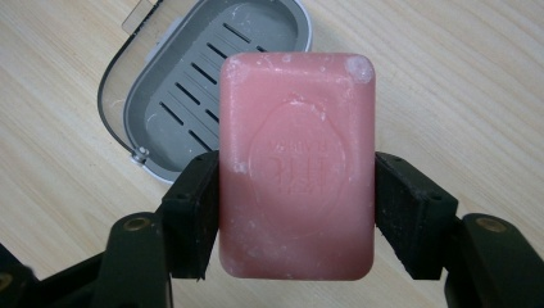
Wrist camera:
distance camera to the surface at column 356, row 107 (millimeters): 86
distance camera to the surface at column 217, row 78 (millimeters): 176
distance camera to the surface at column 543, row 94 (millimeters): 188
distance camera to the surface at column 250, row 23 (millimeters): 176
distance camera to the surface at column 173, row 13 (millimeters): 210
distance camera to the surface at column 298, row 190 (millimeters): 87
